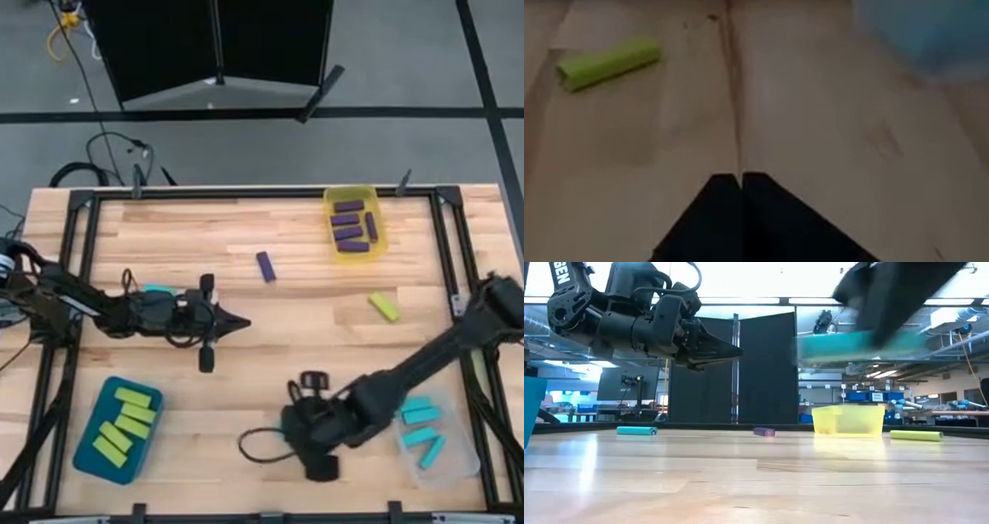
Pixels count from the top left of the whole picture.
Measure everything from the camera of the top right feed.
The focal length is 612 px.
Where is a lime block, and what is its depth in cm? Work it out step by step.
Position in the image: (607, 61)
Endpoints: (559, 78), (658, 45)
Size in pixels = sqrt((658 - 559)**2 + (78 - 45)**2) = 104 px
Actual size ~ 7.6 cm
Distance = focal length * actual size / size in pixels = 612 * 7.6 / 104 = 44.7 cm
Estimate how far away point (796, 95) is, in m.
0.400
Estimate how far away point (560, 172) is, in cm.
33.6
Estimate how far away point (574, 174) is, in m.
0.334
